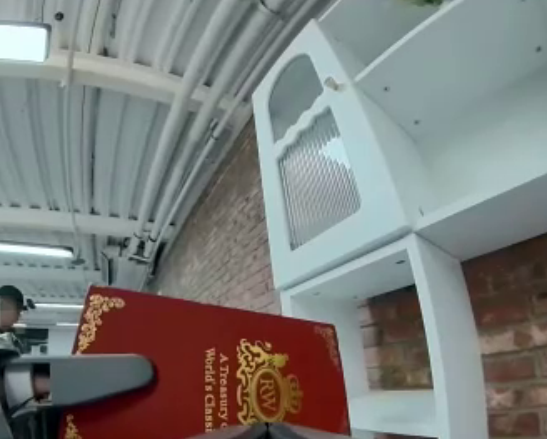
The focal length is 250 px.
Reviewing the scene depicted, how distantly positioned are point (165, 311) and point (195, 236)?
6.660 ft

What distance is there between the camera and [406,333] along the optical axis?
53.5 cm

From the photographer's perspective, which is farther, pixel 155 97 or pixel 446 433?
pixel 155 97

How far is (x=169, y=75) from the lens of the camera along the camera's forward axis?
1649mm

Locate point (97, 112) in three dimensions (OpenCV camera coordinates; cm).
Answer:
(-132.3, -90.5, 175.7)

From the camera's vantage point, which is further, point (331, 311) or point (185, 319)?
point (331, 311)

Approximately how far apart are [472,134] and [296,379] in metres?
0.61

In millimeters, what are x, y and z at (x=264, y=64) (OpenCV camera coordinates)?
(-44, -841, 1344)

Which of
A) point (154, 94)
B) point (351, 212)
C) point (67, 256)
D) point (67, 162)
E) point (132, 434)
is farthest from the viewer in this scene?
point (67, 256)

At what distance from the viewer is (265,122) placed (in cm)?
71.2

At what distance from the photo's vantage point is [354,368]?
490 mm

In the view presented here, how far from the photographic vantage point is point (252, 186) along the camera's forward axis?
142.5 cm

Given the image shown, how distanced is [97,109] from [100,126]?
0.541 ft

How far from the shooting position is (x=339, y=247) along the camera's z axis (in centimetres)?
39.2

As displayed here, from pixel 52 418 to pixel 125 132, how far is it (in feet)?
7.66

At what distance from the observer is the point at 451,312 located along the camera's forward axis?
0.976ft

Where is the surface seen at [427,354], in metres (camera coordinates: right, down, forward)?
(0.366, 0.290, 0.472)

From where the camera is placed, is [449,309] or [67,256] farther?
[67,256]

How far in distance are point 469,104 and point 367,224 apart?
0.43 meters

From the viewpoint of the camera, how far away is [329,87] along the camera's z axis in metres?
0.49

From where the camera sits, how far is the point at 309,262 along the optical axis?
44.1 cm

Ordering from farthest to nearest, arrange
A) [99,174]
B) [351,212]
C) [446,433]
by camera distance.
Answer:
[99,174] → [351,212] → [446,433]

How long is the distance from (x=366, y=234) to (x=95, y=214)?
333.6 centimetres
